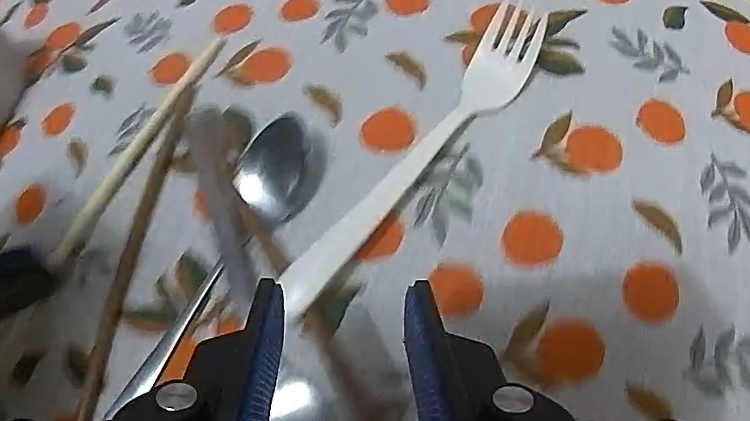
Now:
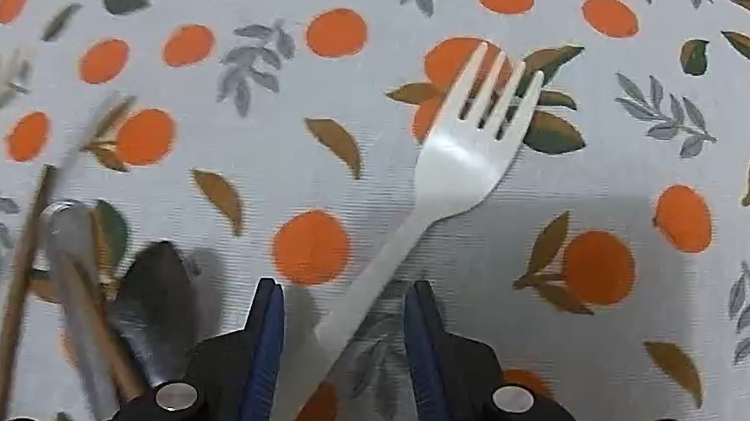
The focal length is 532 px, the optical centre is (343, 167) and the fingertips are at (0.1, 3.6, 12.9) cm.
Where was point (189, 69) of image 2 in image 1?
[300, 22]
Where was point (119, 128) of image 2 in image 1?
[247, 60]
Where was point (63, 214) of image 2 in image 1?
[201, 115]
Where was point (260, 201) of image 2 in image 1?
[353, 103]
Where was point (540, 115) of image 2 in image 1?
[551, 52]
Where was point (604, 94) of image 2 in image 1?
[600, 39]
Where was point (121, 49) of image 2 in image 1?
[246, 11]
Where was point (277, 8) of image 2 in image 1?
out of view
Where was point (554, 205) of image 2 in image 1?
[561, 107]
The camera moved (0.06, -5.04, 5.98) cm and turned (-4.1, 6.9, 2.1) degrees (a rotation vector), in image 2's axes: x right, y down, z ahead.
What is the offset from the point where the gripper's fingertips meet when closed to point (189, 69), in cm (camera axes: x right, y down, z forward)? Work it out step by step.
Same point in image 1: (300, 22)
Lens distortion: small
Corrected for the turn = (300, 22) rotated by (4.1, -6.9, -2.1) degrees = (227, -20)
Parallax in y = -20 − 69 = -89 px
Pixels from centre = -20 − 167 = -187 px
Depth = (focal length × move down − pixels from centre × move ahead) / parallax = (532 × (-5.04) − (-187) × 5.98) / (-89) = (-2681.28 − (-1118.26)) / (-89) = -1563.02 / (-89) = 17.6 cm
Right of the camera ≈ -5.3 cm
Down from the camera ≈ -3.4 cm
From the fingertips = (right, down, depth) − fingertips = (-5.3, -3.4, 17.6) − (0.1, 3.6, 12.9) = (-5.4, -7.0, 4.7) cm
If I closed now, would that point be between the fingertips? no
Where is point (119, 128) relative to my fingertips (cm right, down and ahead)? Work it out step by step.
Same point in image 1: (247, 60)
Lens distortion: small
Corrected for the turn = (247, 60) rotated by (4.1, -6.9, -2.1) degrees = (172, 21)
Parallax in y = 21 − 128 = -107 px
Pixels from centre = 21 − 167 = -146 px
Depth = (focal length × move down − pixels from centre × move ahead) / parallax = (532 × (-5.04) − (-146) × 5.98) / (-107) = (-2681.28 − (-873.08)) / (-107) = -1808.2 / (-107) = 16.9 cm
Right of the camera ≈ -7.6 cm
Down from the camera ≈ -1.3 cm
From the fingertips = (right, down, depth) − fingertips = (-7.6, -1.3, 16.9) − (0.1, 3.6, 12.9) = (-7.7, -4.9, 4.0) cm
If I closed now, would that point be between the fingertips? no
